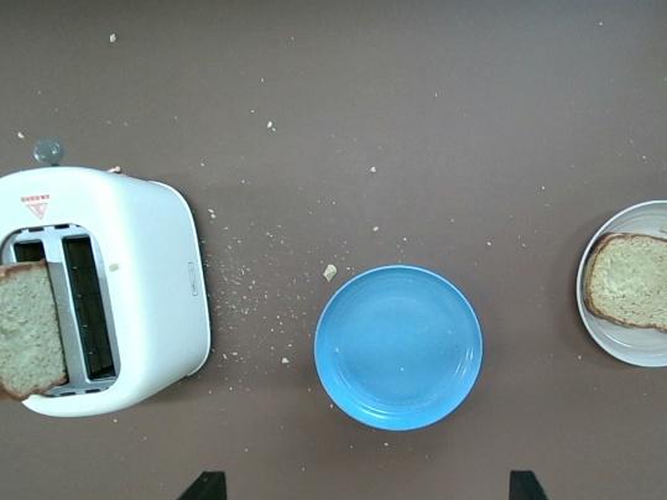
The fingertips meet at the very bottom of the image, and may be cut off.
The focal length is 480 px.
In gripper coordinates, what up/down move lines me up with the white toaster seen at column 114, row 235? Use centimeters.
9.6 centimeters up
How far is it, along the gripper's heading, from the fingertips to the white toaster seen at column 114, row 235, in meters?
roughly 0.255 meters
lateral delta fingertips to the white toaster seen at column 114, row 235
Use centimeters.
23.6 centimeters to the left
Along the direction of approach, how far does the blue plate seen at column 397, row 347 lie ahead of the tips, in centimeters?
roughly 42.0 centimeters
